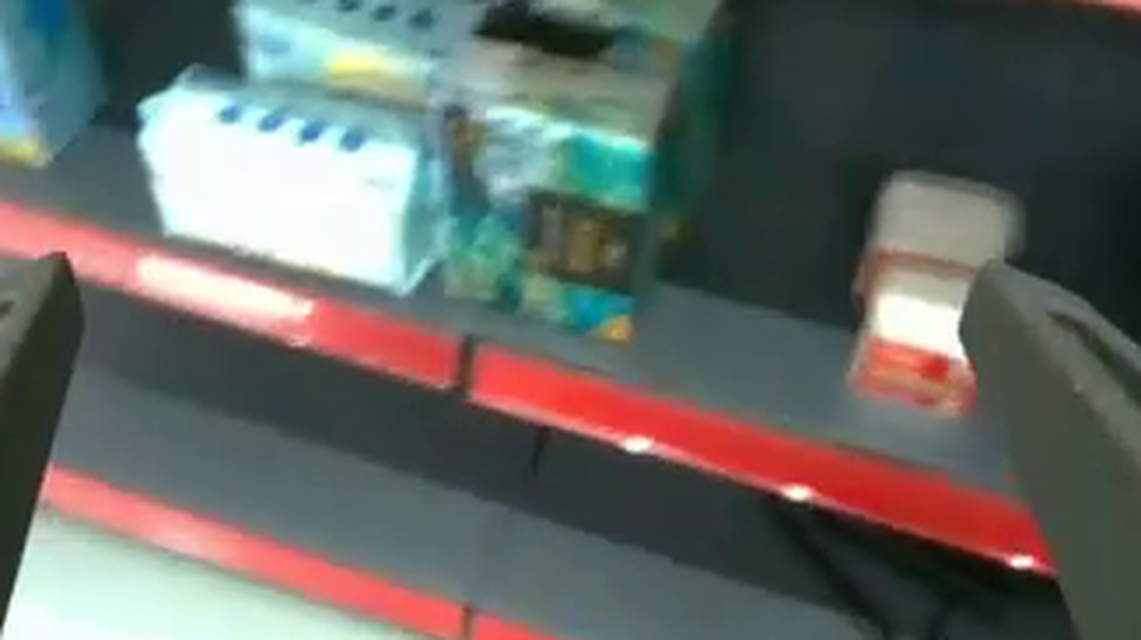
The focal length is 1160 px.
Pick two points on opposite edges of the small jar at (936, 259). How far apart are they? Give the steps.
Real span ≈ 15.0 cm
Endpoints: (902, 398), (956, 181)
Apparent span = √((956 − 902)² + (398 − 181)²) = 224 px
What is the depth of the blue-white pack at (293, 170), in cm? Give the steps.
Real span ≈ 12.0 cm
Endpoints: (273, 262), (311, 91)
Apparent span = √((311 − 273)² + (262 − 91)²) = 175 px
Depth = focal length × real span / apparent span = 1160 × 12.0 / 175 = 79.5 cm
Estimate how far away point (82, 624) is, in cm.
119.9
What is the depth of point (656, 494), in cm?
109.1
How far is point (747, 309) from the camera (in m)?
0.793
